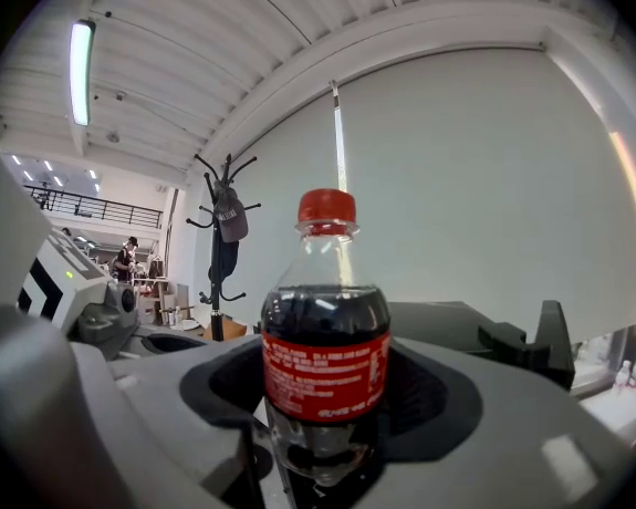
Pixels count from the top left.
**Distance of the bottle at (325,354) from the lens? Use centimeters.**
6.0

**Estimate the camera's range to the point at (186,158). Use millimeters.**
2066

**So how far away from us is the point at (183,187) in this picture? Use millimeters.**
2395

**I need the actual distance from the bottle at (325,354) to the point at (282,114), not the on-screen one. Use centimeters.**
183.2

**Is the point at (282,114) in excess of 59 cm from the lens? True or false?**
true

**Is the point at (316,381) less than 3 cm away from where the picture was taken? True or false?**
false

